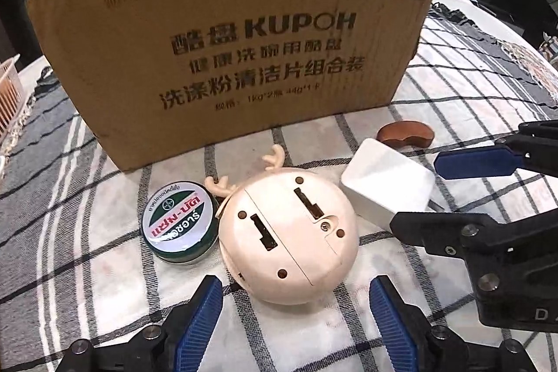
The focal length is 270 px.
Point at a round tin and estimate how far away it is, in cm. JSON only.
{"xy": [179, 218], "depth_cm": 14.0}
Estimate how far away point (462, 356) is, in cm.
6.0
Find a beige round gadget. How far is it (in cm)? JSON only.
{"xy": [288, 226], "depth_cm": 12.4}
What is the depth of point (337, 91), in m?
0.181
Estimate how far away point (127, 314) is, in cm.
13.0
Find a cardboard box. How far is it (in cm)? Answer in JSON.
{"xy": [183, 39], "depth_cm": 10.5}
